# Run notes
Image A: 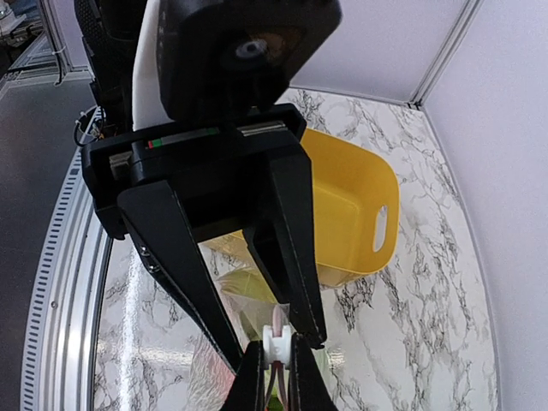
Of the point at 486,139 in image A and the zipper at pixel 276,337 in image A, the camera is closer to the zipper at pixel 276,337 in image A.
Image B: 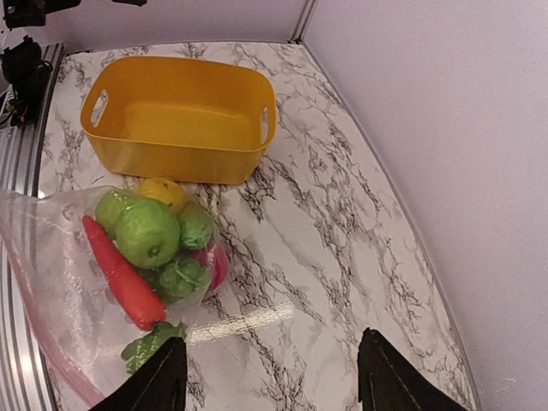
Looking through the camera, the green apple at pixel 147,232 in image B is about 0.278 metres away.
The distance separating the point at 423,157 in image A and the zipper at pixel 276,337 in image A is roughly 0.672 metres.
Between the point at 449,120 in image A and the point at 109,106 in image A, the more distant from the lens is the point at 449,120 in image A.
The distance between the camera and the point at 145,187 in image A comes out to 0.098 metres.
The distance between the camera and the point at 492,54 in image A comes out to 0.476 metres.
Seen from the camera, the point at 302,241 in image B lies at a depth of 0.499 metres.
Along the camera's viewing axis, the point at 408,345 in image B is 0.449 metres out.
